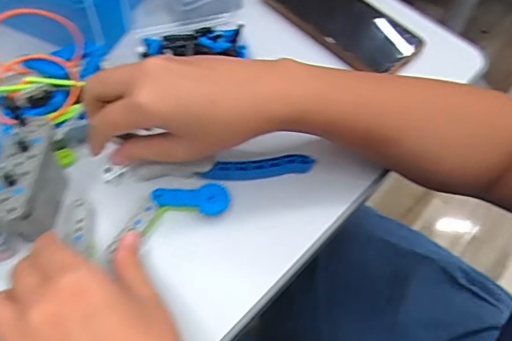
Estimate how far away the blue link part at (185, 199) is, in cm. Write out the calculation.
Opposite edges: (150, 199), (230, 199)
True size ~ 5.9 cm
Size in pixels = 230 - 150 = 80 px
Focal length ~ 460 px
Depth = focal length * true size / size in pixels = 460 * 5.9 / 80 = 33.9 cm
